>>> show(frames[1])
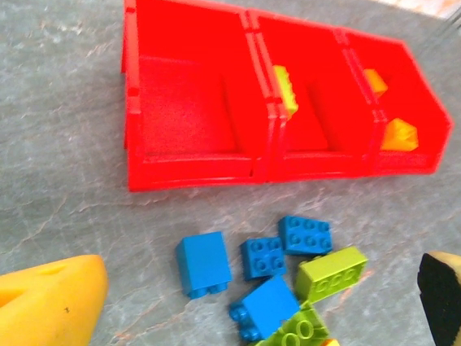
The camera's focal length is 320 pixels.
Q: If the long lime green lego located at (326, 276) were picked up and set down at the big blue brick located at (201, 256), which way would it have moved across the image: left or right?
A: Left.
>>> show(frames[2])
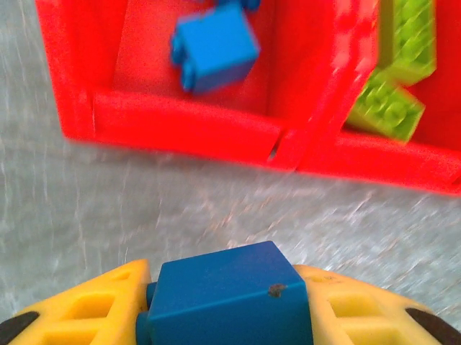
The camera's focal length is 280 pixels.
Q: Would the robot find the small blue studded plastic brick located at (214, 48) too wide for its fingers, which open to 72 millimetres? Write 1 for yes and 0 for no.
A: 0
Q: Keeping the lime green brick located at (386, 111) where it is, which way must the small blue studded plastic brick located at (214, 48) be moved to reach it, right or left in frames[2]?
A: Right.
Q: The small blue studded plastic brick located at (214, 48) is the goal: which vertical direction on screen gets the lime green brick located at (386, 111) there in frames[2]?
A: Up.
